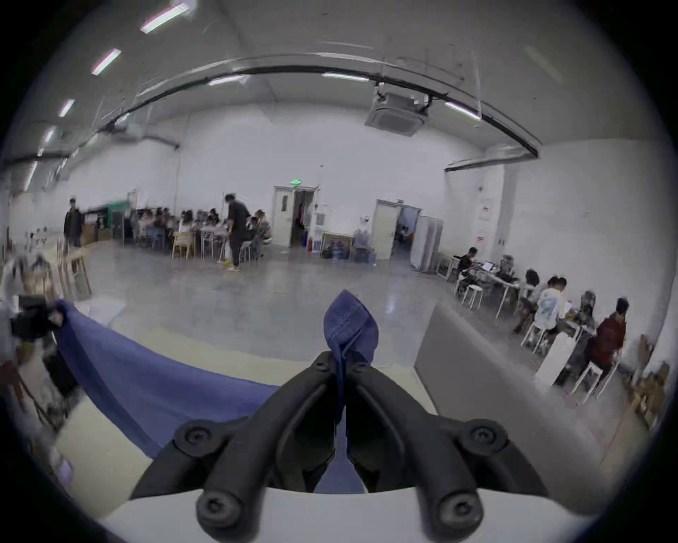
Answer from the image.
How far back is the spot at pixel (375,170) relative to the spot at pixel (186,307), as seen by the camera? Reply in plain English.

By about 4.20 meters.

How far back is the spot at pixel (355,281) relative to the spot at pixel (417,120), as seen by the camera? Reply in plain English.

By about 1.90 meters.

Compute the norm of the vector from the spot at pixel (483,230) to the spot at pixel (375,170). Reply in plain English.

Best guess: 4.87 meters.

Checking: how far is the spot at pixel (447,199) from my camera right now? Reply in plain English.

Its depth is about 6.88 meters.

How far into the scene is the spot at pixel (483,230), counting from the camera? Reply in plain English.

Estimated at 6.61 meters.

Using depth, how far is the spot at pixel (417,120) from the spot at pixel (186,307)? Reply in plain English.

Close to 4.86 meters.

